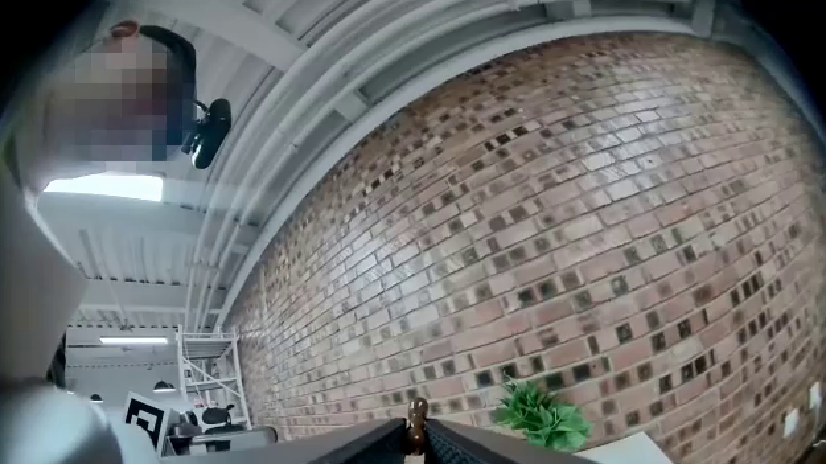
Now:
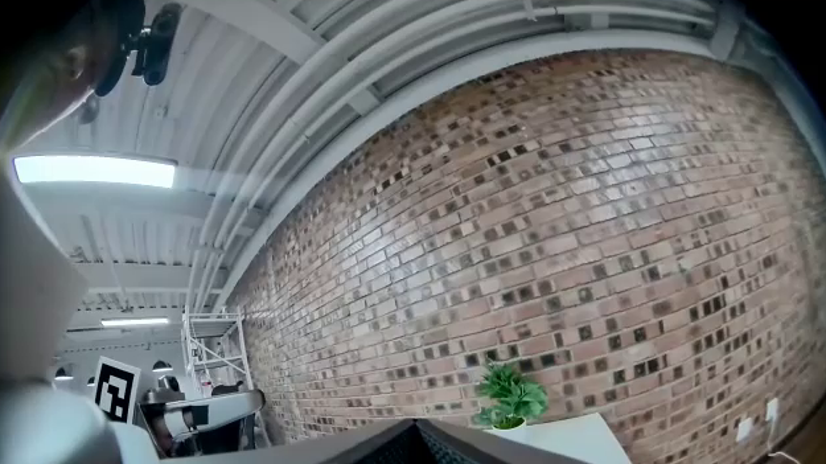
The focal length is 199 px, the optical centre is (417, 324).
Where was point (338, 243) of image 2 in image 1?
[327, 252]
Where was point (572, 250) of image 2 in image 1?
[597, 233]
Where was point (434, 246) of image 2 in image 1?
[430, 243]
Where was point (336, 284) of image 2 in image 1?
[324, 297]
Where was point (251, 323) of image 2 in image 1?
[245, 343]
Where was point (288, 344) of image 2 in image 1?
[279, 365]
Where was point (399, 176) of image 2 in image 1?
[389, 174]
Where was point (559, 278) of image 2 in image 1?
[586, 267]
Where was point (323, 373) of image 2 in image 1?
[312, 397]
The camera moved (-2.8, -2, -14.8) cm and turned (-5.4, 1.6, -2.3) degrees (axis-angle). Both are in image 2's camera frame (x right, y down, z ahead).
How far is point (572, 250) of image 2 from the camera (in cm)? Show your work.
In image 1: (597, 233)
Lens distortion: too large to triangulate
Estimated depth ≈ 54.3 cm
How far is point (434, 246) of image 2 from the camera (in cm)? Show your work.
In image 1: (430, 243)
Lens distortion: small
With the camera's turn undone = (430, 243) rotated by (5.4, -1.6, 2.3) degrees = (429, 221)
Parallax in y = 221 − 246 = -25 px
Pixels from centre = 221 − 324 = -103 px
Depth = (focal length × move down − pixels from centre × move ahead) / parallax = (199 × (-2) − (-103) × (-14.8)) / (-25) = (-398 − 1524.4) / (-25) = -1922.4 / (-25) = 76.9 cm
